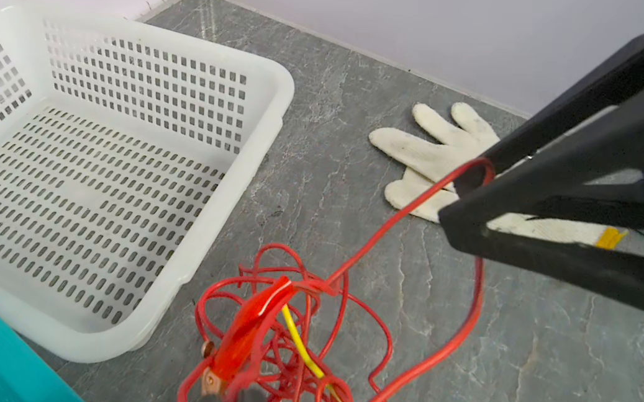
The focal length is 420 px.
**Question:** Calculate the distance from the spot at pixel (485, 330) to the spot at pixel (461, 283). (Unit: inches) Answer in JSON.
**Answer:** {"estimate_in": 1.5}

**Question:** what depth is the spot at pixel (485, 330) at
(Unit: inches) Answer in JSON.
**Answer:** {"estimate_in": 13.9}

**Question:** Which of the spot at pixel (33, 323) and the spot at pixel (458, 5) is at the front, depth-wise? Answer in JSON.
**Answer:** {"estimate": "spot at pixel (33, 323)"}

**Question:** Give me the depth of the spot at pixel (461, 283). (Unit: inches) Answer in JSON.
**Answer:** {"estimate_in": 14.8}

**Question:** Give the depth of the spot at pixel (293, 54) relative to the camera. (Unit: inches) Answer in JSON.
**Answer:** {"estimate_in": 21.3}

